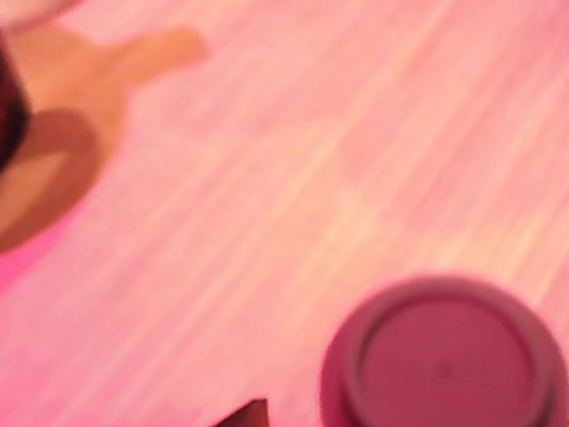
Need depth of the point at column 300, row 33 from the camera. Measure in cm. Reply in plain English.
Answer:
The depth of the point at column 300, row 33 is 21cm.
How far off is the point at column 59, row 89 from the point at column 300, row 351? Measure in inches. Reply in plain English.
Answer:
As the crow flies, the point at column 300, row 351 to the point at column 59, row 89 is 4in.
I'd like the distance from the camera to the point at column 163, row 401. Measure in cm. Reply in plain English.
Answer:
From the viewpoint of this photo, the point at column 163, row 401 is 16cm away.
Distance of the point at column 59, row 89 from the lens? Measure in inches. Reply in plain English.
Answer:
The depth of the point at column 59, row 89 is 8in.
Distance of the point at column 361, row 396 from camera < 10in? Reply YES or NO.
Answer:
YES.
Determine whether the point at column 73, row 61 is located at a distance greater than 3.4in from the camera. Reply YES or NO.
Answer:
YES.
